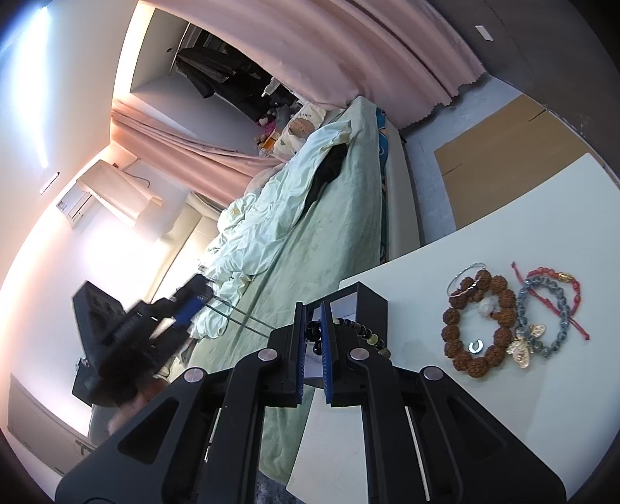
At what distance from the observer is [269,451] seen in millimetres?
293

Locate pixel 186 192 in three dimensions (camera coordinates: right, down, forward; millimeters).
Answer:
(-1429, -647, 2436)

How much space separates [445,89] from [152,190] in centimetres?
287.8

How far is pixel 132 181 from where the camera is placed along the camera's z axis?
1992 millimetres

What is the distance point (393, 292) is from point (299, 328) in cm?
24.3

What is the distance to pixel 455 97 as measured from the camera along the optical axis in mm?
1169

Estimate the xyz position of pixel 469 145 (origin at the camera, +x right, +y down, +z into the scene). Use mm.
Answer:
(786, -508, 909)

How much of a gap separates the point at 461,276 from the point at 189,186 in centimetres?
265.9

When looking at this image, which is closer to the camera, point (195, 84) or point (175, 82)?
point (195, 84)

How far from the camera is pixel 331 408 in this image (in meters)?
0.27

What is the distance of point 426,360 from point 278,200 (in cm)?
98.2

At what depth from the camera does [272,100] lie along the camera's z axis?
2268mm

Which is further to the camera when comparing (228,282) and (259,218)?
(259,218)

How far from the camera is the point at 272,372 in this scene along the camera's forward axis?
0.240 ft

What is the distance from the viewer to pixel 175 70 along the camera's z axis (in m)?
1.84

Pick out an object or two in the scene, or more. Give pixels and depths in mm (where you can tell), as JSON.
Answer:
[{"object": "brown wooden-bead bracelet", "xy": [481, 323]}, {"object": "grey bead bracelet", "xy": [546, 315]}, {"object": "green bed", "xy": [334, 240], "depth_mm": 548}, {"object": "red cord bracelet", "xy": [577, 300]}, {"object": "black bead bracelet", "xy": [362, 328]}]

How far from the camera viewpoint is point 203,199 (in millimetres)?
2478

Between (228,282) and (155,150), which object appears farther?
(155,150)
